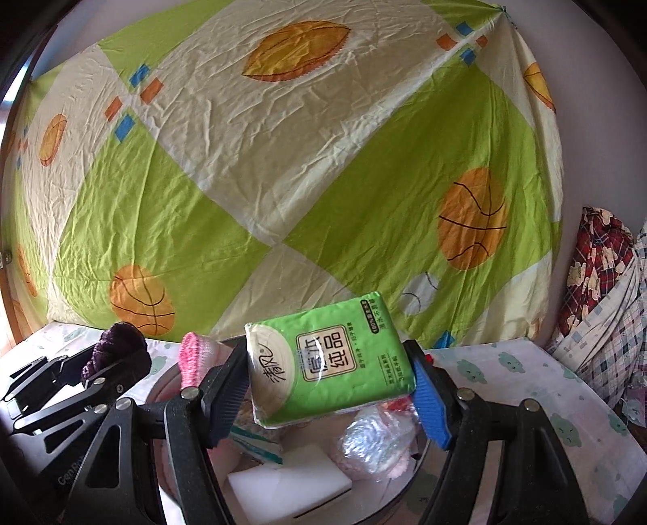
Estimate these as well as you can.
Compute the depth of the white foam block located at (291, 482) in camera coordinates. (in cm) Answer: 14.1
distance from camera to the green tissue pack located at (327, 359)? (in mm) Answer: 99
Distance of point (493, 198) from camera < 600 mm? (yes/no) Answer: Yes
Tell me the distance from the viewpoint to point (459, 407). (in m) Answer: 0.067
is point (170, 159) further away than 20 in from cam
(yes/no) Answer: No
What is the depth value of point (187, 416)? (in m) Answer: 0.061
